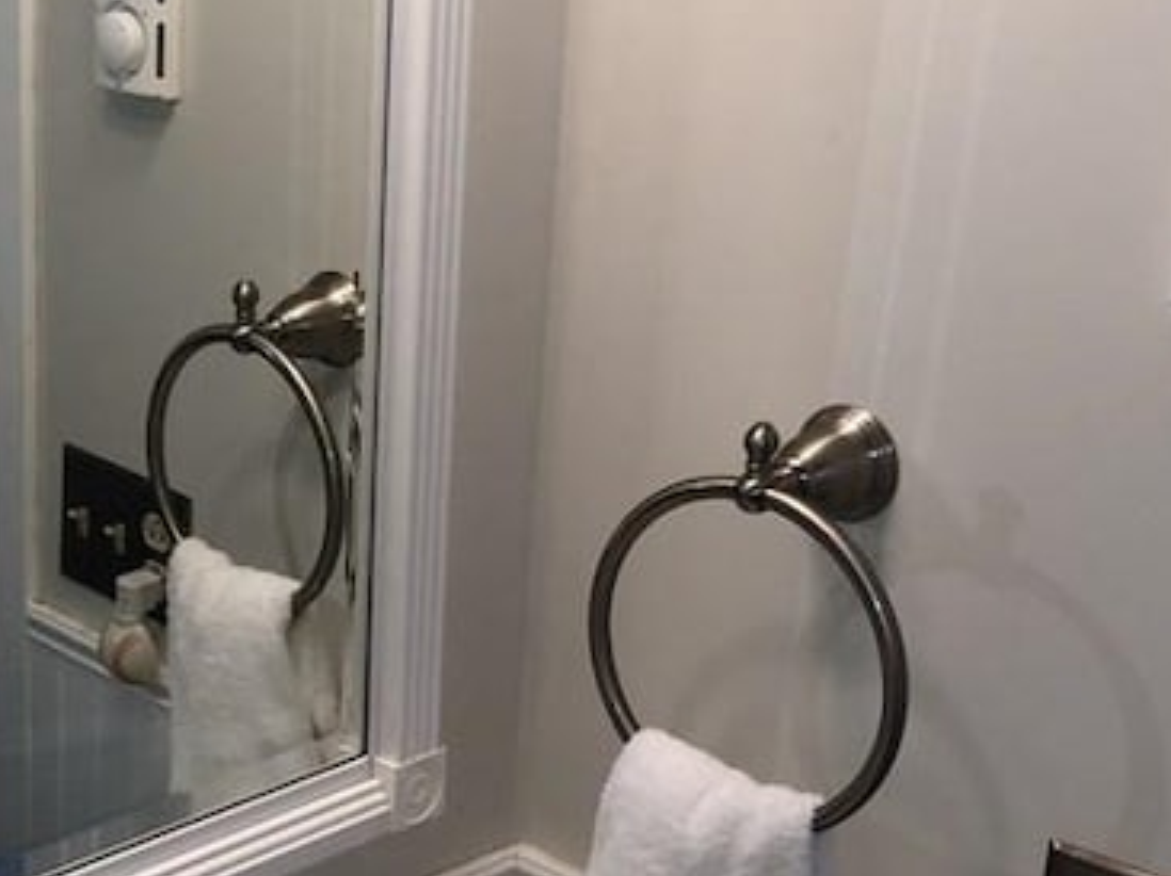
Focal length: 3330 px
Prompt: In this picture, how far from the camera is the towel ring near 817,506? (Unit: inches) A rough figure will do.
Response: 58 inches

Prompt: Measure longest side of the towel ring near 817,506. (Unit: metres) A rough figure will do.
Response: 0.18 metres

